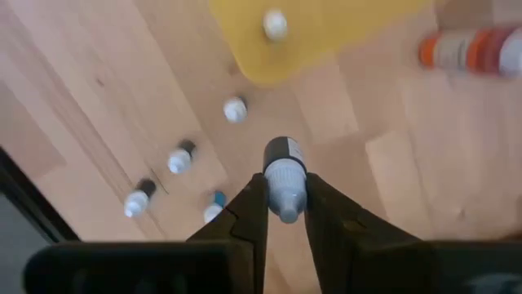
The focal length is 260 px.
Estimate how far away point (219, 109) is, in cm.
25.1
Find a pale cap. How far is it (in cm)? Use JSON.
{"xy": [284, 167], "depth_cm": 10.0}
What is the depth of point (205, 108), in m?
0.250
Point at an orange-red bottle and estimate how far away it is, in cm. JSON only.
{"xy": [472, 49], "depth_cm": 18.4}
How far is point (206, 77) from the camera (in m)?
0.241
